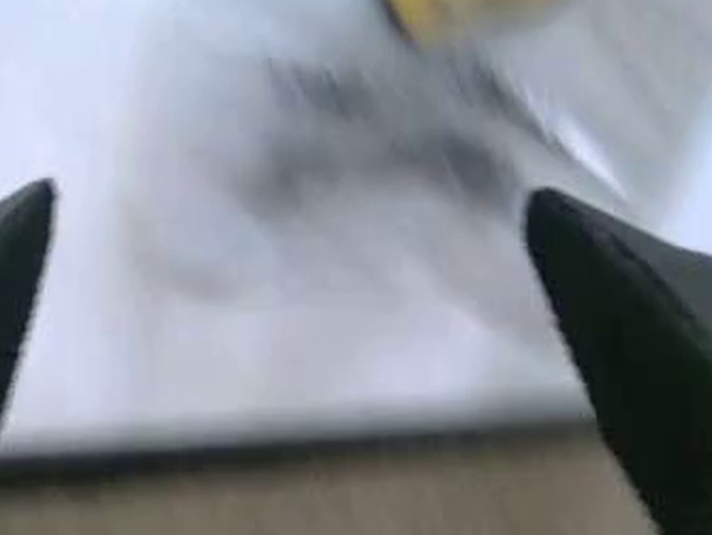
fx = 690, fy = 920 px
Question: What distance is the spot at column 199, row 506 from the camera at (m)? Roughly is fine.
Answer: The spot at column 199, row 506 sits about 0.60 m away.

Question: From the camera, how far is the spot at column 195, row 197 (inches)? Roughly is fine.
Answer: Estimated at 15 in.

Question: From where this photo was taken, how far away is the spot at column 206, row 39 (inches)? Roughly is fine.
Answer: Roughly 13 in from the viewpoint.

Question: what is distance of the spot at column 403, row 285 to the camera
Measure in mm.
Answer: That's 534 mm.

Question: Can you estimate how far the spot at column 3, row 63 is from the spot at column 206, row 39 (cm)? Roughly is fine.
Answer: I'd say 11 cm.

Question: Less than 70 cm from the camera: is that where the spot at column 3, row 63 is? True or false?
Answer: True.

